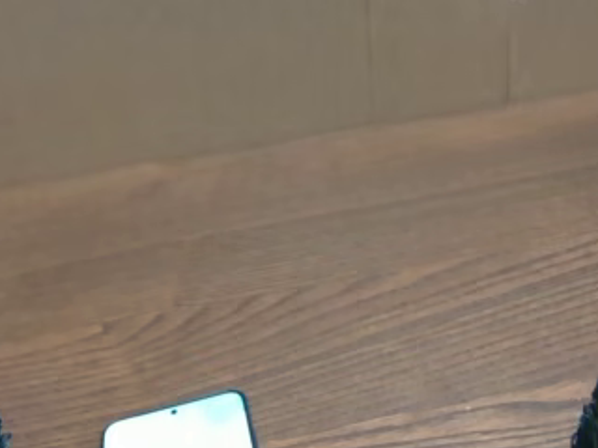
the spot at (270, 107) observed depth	0.613 meters
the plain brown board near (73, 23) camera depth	0.551 meters
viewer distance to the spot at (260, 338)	0.369 meters
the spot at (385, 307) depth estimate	0.381 meters
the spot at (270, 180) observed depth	0.553 meters
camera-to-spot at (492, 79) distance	0.632 meters
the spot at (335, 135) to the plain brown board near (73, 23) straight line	0.270 meters
